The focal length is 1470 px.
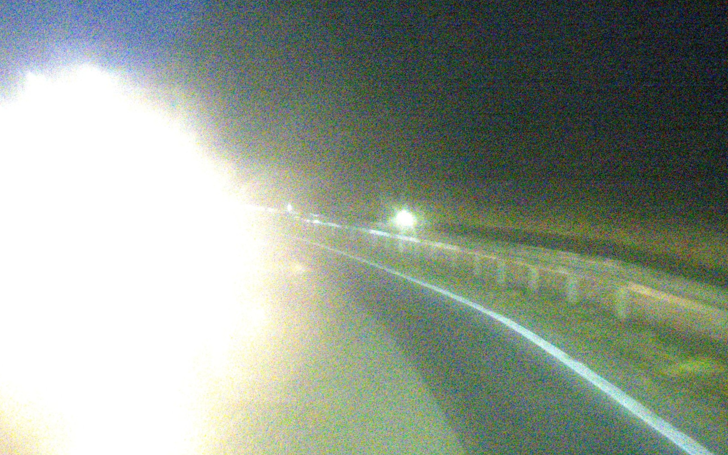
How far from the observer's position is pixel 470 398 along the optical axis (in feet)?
36.5

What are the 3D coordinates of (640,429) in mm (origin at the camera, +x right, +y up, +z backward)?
(1894, -1373, -10059)

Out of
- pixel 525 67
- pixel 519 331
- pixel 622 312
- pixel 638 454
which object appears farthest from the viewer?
pixel 525 67

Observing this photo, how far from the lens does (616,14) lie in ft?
101

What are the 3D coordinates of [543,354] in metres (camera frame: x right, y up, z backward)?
(1.79, -1.25, -14.62)

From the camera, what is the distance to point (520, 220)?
99.7 feet

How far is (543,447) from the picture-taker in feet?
30.4

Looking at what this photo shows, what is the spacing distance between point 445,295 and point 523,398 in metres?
11.5

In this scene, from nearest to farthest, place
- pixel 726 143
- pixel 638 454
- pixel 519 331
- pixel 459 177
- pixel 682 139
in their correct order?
pixel 638 454 < pixel 519 331 < pixel 726 143 < pixel 682 139 < pixel 459 177

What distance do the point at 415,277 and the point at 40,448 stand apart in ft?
59.5

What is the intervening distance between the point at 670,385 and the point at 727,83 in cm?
1287

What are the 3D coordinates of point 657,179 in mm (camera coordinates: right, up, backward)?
(4983, 815, -24924)

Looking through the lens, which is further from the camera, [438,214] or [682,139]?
[438,214]

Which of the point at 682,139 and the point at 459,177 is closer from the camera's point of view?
the point at 682,139

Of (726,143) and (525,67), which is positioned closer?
(726,143)

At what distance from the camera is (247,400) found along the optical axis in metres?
11.3

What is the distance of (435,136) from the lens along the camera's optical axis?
49704 millimetres

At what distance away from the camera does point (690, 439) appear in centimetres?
943

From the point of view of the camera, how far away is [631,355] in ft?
45.5

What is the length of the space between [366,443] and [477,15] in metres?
30.1

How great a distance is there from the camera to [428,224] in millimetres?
39481

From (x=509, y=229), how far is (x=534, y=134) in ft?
21.7

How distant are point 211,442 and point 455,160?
36.5 meters
